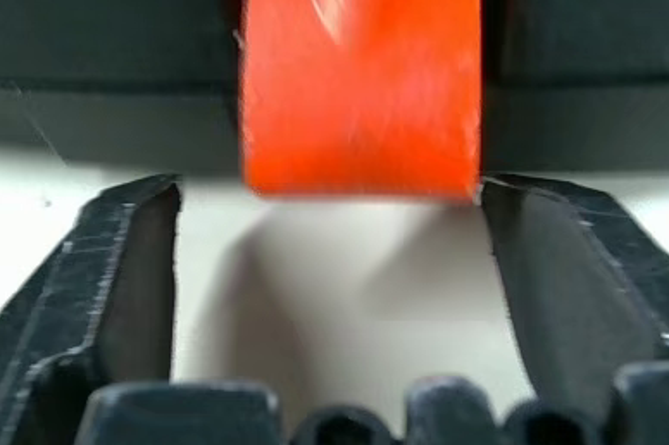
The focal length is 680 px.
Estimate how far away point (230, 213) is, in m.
0.123
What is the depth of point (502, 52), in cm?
8.9
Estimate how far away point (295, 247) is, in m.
0.118
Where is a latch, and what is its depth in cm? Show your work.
Pixel: (362, 28)
Endpoints: (243, 37), (481, 37)
Size in the image = 481 - 243 = 238 px
True size ≈ 2.7 cm
Depth = focal length * true size / size in the image = 680 * 2.7 / 238 = 7.7 cm
